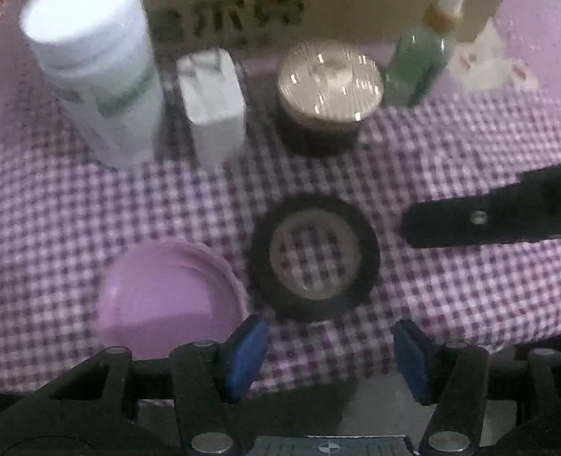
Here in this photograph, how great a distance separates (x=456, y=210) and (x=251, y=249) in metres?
0.10

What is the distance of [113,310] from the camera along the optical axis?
6.85 inches

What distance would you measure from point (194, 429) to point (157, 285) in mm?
127

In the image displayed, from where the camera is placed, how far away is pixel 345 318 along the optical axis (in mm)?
191

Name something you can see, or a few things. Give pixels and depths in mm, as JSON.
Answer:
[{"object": "purple checked cloth", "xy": [490, 137], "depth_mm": 235}, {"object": "black tape roll", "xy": [314, 254], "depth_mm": 196}, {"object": "purple lid", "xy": [167, 292], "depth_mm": 186}]

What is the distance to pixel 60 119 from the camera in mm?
215

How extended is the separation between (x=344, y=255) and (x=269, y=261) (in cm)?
3.9

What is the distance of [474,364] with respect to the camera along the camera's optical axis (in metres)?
0.08

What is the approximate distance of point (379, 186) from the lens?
0.706ft

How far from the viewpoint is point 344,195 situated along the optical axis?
0.697ft

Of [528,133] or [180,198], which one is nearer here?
[180,198]

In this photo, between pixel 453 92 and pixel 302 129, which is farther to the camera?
pixel 453 92

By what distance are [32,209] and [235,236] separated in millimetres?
120

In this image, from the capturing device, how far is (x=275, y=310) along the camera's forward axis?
0.18 meters

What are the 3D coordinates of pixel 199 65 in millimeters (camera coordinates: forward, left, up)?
(178, 40, 77)

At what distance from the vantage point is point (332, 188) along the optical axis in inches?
8.38

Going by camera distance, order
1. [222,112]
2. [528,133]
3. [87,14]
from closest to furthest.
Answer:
[87,14] → [222,112] → [528,133]

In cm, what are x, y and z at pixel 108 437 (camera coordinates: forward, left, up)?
(6.0, 3.2, -3.6)
